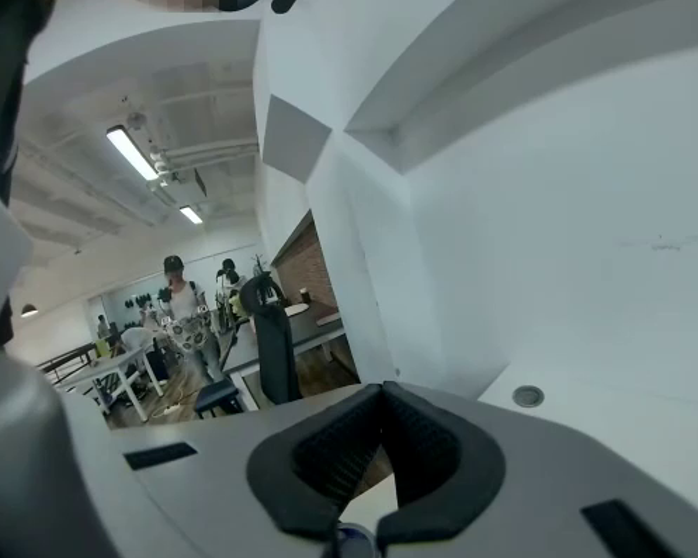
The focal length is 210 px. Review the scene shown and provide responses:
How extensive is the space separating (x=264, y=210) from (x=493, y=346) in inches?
137.84

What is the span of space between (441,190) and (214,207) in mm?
5646

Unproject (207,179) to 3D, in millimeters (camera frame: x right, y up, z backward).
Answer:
(-2606, 1753, -3375)

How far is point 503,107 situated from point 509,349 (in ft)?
1.812

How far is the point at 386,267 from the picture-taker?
1.918ft

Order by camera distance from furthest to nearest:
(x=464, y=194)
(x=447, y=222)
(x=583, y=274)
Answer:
(x=447, y=222)
(x=464, y=194)
(x=583, y=274)

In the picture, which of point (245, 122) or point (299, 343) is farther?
point (245, 122)

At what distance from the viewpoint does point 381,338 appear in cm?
61.9

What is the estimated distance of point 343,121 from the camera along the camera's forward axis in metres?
0.510

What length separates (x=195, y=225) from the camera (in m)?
5.050

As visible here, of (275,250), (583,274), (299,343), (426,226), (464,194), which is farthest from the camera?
(275,250)

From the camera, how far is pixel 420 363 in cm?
62.8

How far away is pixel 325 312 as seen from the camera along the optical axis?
160.2 centimetres

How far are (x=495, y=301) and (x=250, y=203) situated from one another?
588.7 centimetres

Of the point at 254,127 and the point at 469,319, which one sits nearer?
the point at 469,319

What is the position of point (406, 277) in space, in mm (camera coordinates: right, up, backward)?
(169, 4, -607)

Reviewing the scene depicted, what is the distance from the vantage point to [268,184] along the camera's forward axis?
232.3 centimetres

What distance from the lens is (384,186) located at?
58.2 centimetres

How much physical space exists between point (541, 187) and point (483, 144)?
156mm

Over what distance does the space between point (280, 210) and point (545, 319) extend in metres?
2.128

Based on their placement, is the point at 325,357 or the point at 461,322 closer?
the point at 461,322

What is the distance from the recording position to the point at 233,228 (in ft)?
17.806

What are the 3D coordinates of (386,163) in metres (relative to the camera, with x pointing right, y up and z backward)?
(0.106, 0.349, -0.585)
